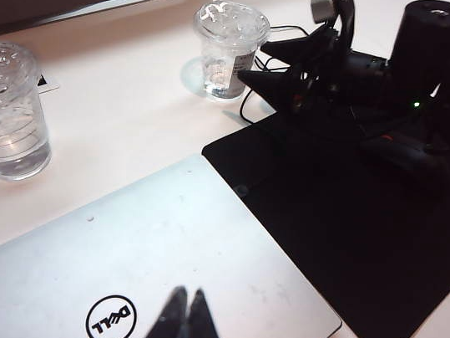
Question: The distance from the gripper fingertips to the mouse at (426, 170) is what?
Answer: 427 mm.

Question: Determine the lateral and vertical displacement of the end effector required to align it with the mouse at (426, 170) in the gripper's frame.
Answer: 240 mm to the right; 157 mm down.

